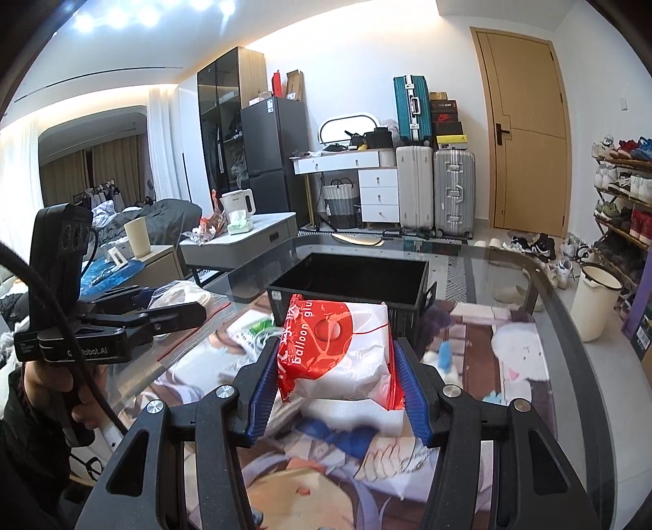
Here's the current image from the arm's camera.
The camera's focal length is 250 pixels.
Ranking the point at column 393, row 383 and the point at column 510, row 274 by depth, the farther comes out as the point at column 510, row 274.
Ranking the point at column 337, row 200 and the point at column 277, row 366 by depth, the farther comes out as the point at column 337, row 200.
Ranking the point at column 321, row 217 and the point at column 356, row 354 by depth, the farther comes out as the point at column 321, row 217.
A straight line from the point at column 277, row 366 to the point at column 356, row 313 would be 43 mm long.
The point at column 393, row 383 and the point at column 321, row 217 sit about 2685 mm from each other.
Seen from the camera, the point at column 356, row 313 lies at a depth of 116 mm.
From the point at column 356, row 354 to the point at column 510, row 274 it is 485 mm.
